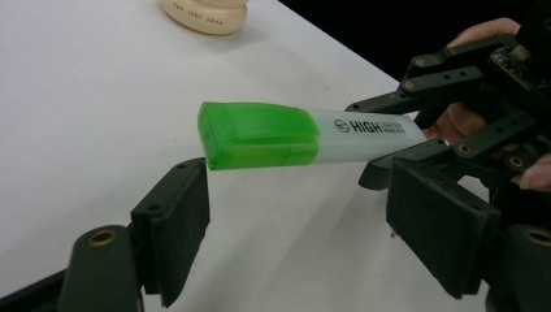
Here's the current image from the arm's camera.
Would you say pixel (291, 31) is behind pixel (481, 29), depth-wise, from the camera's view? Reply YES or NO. YES
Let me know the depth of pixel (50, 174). approximately 15.9 centimeters
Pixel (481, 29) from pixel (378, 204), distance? approximately 14.8 centimeters
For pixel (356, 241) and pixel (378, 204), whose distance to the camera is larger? pixel (378, 204)
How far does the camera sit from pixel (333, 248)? approximately 20.1 centimeters
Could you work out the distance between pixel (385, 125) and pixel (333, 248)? approximately 11.1 centimeters
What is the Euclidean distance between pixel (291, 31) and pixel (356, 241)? approximately 33.0 centimeters
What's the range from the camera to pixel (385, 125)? approximately 12.4 centimeters
